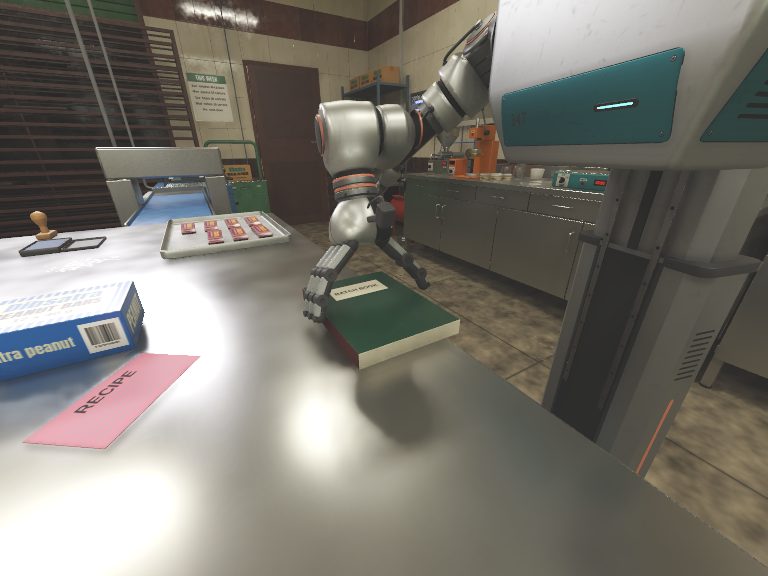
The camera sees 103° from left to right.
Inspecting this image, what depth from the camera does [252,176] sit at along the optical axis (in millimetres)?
4397

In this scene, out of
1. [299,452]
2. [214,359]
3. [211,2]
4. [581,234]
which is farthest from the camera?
[211,2]

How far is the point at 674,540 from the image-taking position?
0.195 meters

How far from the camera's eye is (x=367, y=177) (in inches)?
15.97

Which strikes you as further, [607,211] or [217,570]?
[607,211]

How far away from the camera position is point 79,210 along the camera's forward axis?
11.259 ft

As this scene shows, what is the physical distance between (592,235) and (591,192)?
148.5cm

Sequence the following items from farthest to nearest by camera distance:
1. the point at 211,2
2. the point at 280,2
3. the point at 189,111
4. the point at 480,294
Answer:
the point at 280,2
the point at 211,2
the point at 189,111
the point at 480,294

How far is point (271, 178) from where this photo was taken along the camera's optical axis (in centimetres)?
450.5

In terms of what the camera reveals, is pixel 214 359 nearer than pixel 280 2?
Yes

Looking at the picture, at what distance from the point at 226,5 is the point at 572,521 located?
5.285 meters

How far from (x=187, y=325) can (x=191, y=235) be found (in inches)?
22.90

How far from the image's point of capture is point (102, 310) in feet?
1.203

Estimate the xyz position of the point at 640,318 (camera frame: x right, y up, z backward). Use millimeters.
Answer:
(426, -51, -511)

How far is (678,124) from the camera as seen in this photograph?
284 millimetres

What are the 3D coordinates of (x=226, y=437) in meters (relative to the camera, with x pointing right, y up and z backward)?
(-0.137, -0.130, -0.267)

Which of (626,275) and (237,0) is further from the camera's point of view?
(237,0)

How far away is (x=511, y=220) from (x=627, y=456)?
1931 millimetres

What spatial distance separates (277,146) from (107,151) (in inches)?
131.71

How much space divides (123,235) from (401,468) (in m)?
1.088

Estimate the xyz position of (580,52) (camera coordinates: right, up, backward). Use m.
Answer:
(0.226, 0.271, -0.354)

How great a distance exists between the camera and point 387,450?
0.836ft

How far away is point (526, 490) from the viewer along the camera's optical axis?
224 mm
